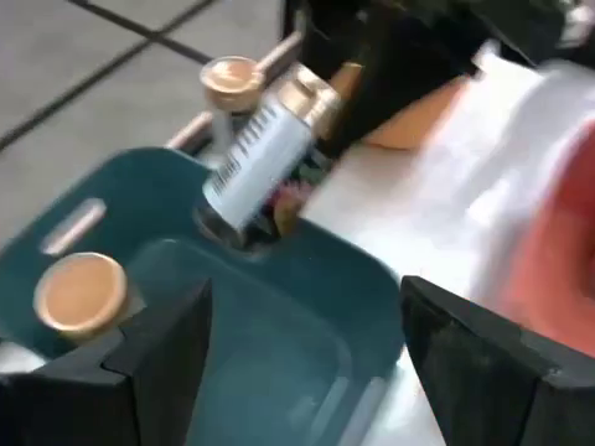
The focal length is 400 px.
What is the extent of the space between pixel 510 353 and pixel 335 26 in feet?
0.745

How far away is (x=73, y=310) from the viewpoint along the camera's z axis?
10.11 inches

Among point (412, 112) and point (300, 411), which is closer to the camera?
point (300, 411)

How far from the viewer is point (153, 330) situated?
0.072m

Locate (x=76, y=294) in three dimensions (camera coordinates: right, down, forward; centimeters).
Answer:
(-15.1, 4.8, 26.3)

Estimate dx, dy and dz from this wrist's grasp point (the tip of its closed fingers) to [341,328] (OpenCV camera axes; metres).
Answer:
(0.036, 0.076, 0.256)

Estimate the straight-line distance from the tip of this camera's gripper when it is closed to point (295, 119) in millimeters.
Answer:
127

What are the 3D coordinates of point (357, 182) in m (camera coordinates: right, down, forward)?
(0.070, -0.047, 0.481)

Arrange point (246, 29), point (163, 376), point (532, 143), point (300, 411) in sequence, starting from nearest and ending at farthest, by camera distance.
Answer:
point (163, 376) → point (300, 411) → point (532, 143) → point (246, 29)

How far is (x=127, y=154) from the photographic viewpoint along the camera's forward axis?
324 mm

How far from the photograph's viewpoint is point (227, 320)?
14.82 inches

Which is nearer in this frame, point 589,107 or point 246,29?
point 589,107

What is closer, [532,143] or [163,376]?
[163,376]

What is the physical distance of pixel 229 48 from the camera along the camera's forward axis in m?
2.041

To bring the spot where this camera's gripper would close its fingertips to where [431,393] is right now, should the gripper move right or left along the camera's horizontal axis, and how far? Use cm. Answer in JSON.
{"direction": "right", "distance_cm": 2.6}

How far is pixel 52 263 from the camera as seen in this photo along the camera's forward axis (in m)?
0.312

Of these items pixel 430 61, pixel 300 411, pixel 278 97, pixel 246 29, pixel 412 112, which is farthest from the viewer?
pixel 246 29

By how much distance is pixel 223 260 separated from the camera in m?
0.405

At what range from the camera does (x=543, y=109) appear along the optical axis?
1.882 ft

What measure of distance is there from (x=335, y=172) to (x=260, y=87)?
0.451ft

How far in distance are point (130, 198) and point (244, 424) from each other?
21.7 centimetres

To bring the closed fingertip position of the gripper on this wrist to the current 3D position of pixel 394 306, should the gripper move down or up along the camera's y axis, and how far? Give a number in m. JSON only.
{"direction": "down", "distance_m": 0.038}

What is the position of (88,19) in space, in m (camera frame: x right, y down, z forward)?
(-1.147, -1.119, 2.131)

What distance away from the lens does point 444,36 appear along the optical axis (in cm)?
17.6

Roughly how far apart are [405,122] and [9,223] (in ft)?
4.822

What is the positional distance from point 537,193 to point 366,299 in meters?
0.303

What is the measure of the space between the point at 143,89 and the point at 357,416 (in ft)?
6.007
